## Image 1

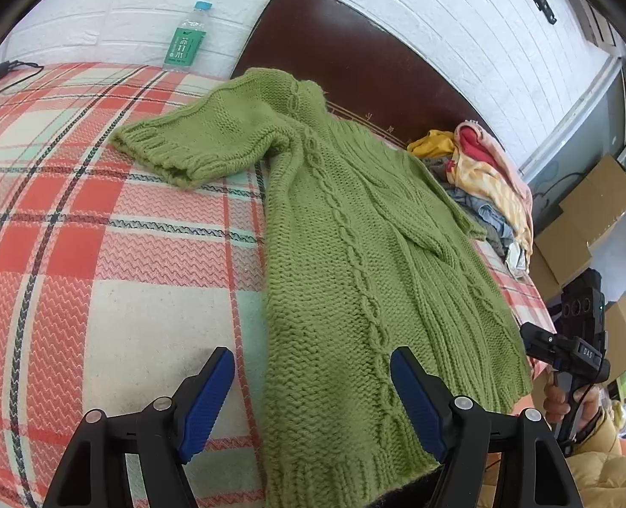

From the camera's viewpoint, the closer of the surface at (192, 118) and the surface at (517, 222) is the surface at (192, 118).
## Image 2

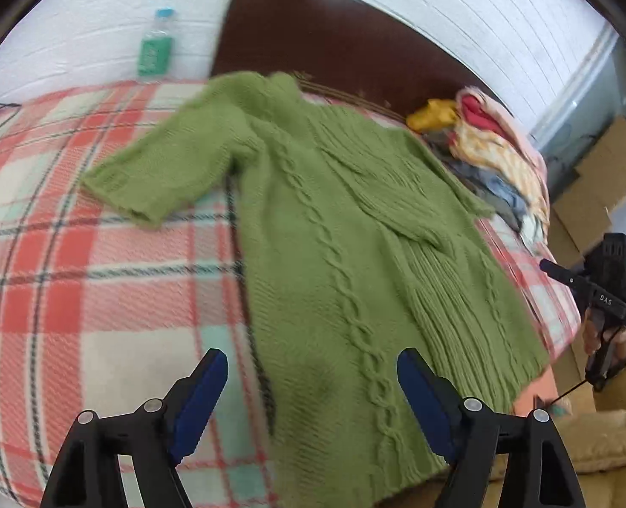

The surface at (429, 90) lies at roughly 493 mm from the camera.
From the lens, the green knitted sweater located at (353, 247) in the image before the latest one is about 194 mm away.
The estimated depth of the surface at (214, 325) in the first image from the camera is 123 mm.
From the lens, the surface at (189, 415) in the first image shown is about 61 mm away.
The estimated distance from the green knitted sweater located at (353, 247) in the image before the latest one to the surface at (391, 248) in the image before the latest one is 47 mm.
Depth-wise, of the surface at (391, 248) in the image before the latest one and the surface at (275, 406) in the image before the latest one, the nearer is the surface at (275, 406) in the image before the latest one.
